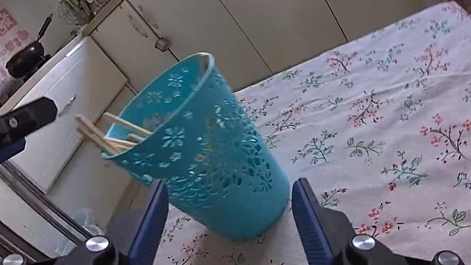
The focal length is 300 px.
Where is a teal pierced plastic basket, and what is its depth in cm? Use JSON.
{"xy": [215, 166], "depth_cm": 22.9}
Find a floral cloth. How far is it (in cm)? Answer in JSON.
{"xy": [417, 129], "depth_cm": 24.4}
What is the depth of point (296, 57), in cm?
123.7
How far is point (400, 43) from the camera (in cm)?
34.2
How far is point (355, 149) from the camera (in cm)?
28.0
